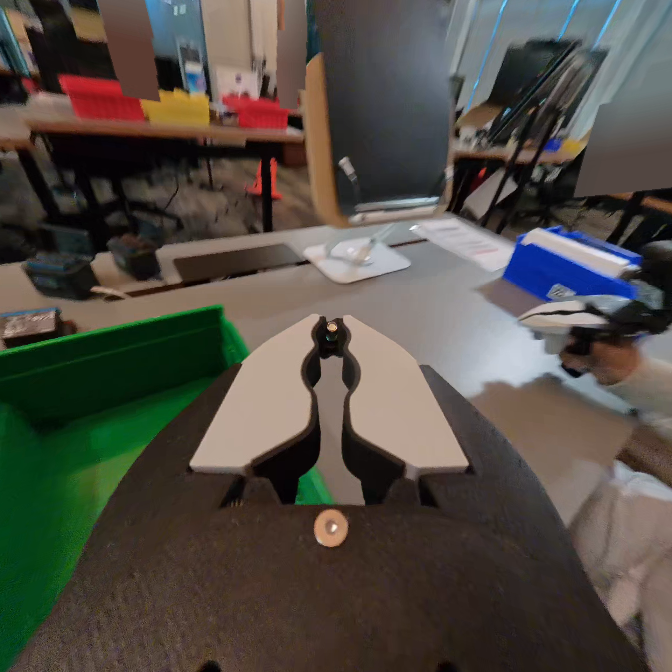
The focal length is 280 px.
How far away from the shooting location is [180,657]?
0.04 metres

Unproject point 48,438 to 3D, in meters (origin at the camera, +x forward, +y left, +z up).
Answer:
(0.288, 0.294, -0.104)

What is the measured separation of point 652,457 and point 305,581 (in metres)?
1.87

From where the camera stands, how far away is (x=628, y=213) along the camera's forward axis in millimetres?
1433

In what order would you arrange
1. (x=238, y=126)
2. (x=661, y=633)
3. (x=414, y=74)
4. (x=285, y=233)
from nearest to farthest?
1. (x=661, y=633)
2. (x=414, y=74)
3. (x=285, y=233)
4. (x=238, y=126)

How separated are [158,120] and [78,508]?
5.639 feet

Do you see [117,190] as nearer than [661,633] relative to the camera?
No

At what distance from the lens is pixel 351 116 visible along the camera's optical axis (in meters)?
0.44

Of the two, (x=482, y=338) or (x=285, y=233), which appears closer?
(x=482, y=338)

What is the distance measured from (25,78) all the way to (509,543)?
3.75 meters

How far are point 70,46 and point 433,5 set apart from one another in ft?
8.00

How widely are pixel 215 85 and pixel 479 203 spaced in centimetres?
273.8

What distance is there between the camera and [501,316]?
0.58m

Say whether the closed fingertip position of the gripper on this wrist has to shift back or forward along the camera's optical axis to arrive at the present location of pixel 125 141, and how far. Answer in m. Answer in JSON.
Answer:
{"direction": "forward", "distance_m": 1.210}

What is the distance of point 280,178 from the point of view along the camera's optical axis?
12.197ft

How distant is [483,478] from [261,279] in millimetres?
549

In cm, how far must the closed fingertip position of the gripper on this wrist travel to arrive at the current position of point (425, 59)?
62.1

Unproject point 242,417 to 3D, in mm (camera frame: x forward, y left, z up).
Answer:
(76, 25, -22)

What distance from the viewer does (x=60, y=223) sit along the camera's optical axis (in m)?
1.56

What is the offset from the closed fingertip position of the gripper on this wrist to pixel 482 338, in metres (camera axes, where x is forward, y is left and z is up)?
(0.368, -0.268, -0.014)

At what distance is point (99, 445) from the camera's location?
0.947ft

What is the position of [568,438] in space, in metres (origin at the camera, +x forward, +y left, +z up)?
(0.373, -0.307, -0.136)

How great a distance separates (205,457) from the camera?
0.07 metres

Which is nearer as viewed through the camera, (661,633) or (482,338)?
(661,633)

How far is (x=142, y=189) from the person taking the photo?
279.3 centimetres

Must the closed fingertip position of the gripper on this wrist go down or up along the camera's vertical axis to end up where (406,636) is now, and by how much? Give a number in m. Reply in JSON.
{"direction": "down", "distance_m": 0.051}

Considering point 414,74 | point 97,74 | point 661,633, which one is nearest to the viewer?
point 661,633
